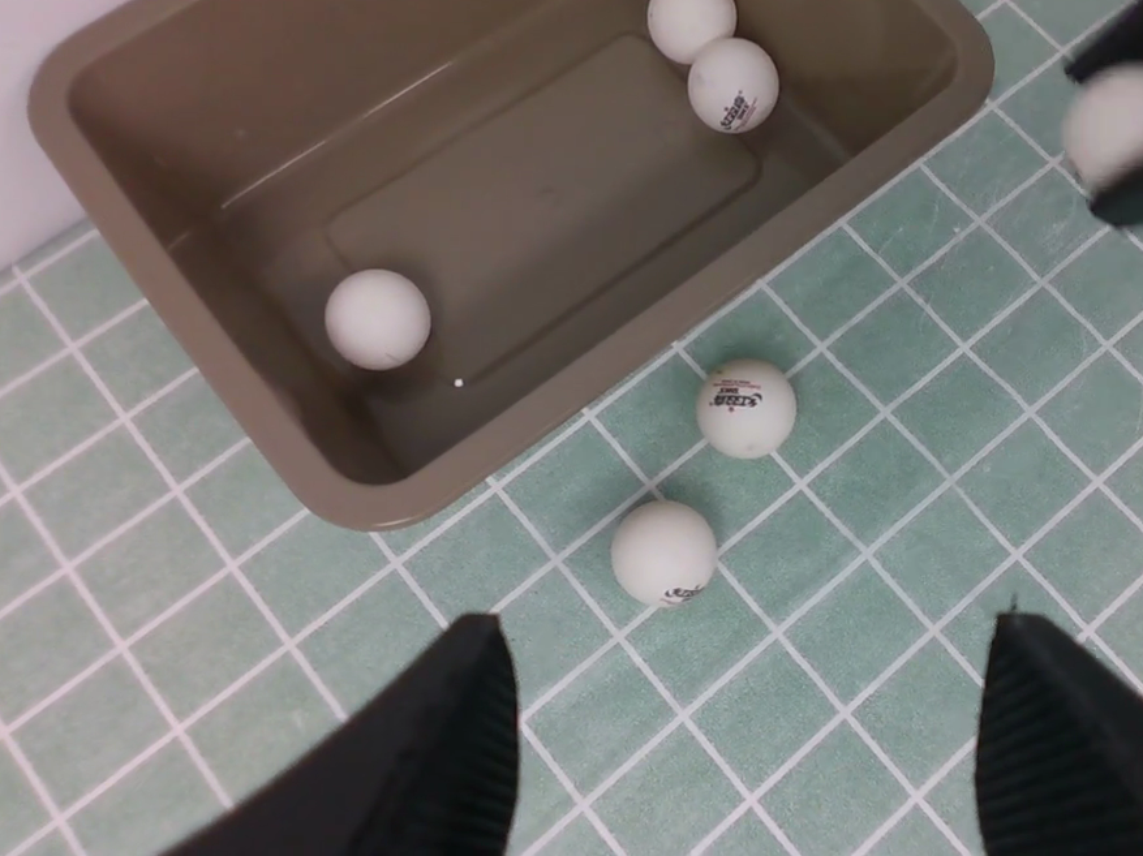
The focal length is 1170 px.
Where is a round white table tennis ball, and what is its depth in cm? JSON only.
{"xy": [665, 558], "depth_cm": 43.1}
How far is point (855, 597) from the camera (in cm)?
46.6
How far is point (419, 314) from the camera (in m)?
0.47
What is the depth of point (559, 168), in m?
0.53
